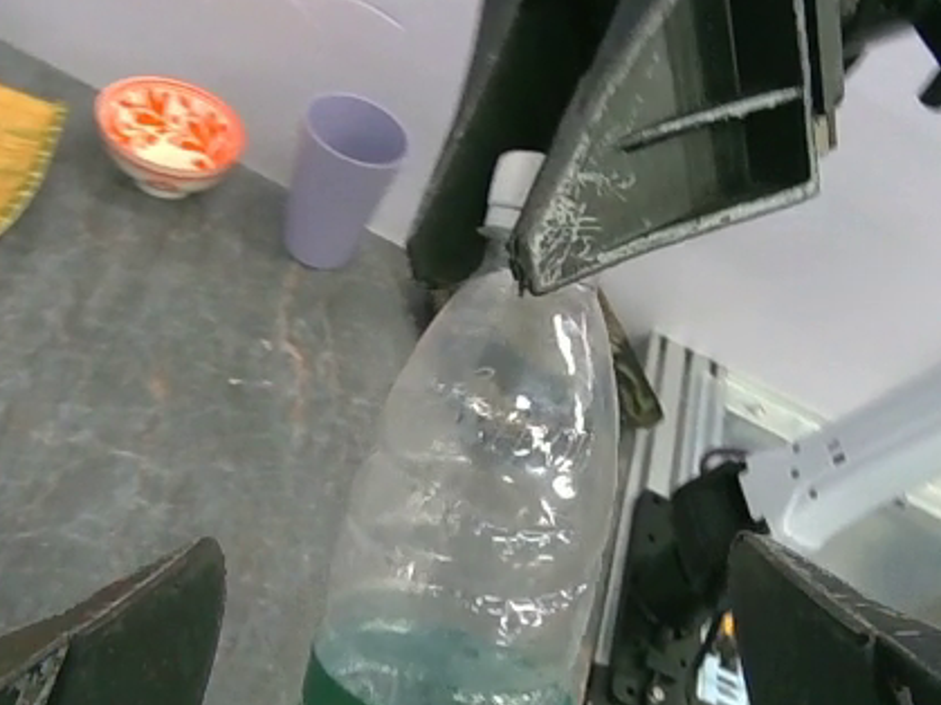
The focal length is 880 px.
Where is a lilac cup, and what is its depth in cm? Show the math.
Location: (340, 174)
Opposite edges: (312, 265), (367, 99)
Apparent size = sqrt((367 - 312)^2 + (265 - 99)^2) = 175 px
Real size ≈ 14.4 cm
Distance from the camera = focal length * real size / apparent size = 880 * 14.4 / 175 = 72.4 cm
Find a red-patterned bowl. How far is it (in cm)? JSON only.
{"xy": [171, 126], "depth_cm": 74.9}
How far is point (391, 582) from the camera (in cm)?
20.3
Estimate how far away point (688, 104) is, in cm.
19.5
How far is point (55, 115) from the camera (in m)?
0.701
